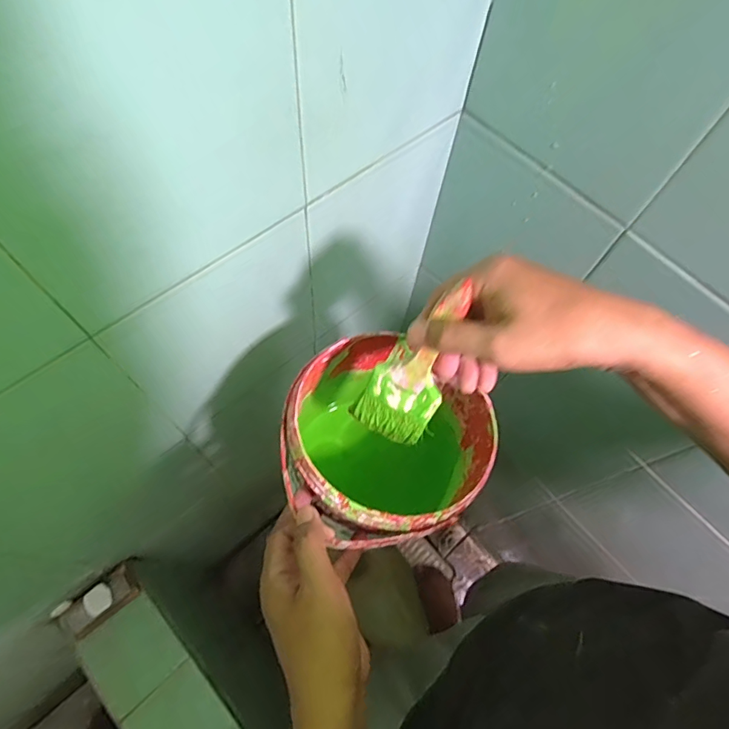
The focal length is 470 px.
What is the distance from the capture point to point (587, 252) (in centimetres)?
47.1

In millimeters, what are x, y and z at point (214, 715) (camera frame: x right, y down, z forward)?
(-213, 498, 669)

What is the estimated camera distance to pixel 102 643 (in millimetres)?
681

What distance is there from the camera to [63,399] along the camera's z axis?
0.925 metres

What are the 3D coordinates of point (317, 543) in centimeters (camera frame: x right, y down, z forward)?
(-3.3, 12.5, 32.9)

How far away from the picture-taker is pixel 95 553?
2.941 ft

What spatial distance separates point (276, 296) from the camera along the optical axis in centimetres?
50.3

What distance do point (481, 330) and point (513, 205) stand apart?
0.276m

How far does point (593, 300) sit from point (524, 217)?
26.0 cm

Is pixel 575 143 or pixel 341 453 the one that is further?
pixel 341 453

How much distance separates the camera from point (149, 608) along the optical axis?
71.2 centimetres

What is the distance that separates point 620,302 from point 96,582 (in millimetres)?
781

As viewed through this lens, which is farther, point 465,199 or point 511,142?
point 465,199

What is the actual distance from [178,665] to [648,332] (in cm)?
75.5

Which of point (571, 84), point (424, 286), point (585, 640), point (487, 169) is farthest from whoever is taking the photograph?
point (424, 286)

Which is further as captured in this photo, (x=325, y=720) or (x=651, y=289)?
(x=651, y=289)

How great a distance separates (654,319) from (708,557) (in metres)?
0.613

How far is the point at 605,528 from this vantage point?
0.783 metres

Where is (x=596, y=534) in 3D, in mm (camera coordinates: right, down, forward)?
(395, 290, 803)

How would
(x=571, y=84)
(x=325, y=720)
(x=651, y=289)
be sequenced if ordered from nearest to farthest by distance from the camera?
(x=325, y=720) → (x=571, y=84) → (x=651, y=289)

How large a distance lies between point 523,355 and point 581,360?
0.033 metres

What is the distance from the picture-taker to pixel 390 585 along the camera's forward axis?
1.285 m

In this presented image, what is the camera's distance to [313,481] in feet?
1.250
